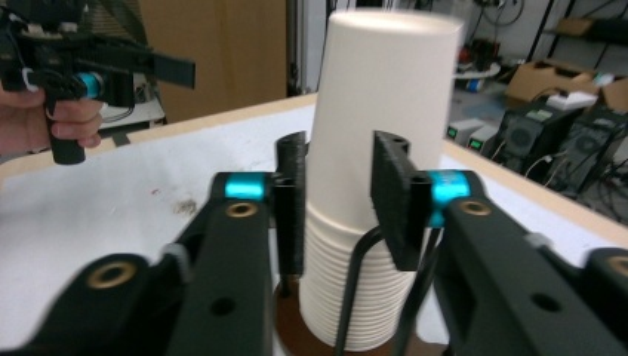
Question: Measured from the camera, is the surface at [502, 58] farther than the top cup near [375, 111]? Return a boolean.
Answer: True

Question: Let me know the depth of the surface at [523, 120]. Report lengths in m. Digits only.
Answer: 1.359

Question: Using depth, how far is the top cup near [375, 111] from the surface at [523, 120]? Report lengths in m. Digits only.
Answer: 1.517

